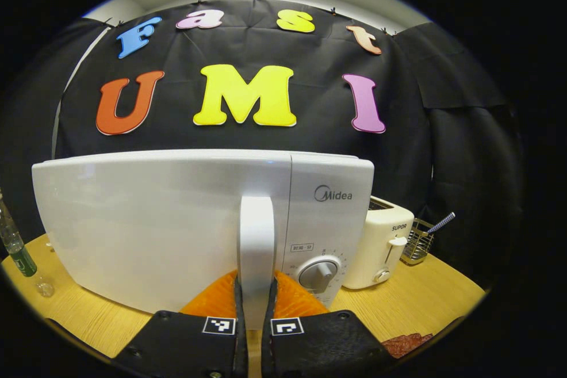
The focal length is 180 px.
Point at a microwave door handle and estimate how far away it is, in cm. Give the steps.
Position in the image: (257, 245)
Endpoints: (238, 262), (274, 262)
Span in the image = 274 - 238 = 36 px
Physical span ≈ 2.0 cm
Depth = focal length * physical span / span in the image = 180 * 2.0 / 36 = 10.0 cm
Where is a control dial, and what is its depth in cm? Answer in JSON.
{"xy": [317, 274], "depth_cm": 13.4}
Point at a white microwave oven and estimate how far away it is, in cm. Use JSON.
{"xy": [330, 210], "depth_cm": 12.6}
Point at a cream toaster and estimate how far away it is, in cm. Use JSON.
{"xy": [382, 245], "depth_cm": 21.7}
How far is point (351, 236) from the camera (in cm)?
13.4
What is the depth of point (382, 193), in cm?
63.6
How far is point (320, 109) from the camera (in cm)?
56.7
